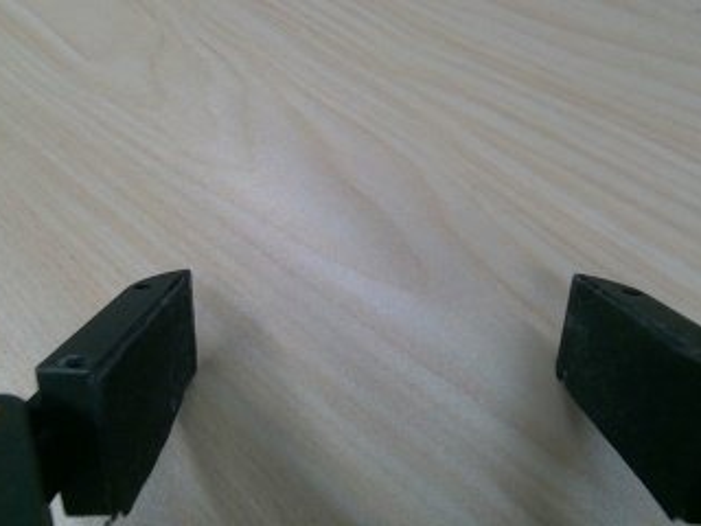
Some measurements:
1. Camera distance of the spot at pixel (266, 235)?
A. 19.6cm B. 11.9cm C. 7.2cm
B
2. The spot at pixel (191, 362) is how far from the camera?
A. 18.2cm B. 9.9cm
B
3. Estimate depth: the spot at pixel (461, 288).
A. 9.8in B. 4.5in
B
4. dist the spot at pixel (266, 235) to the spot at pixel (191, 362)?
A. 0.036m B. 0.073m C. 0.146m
A
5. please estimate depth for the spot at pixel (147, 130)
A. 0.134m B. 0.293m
A
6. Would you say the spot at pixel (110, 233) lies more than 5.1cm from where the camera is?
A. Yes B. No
A
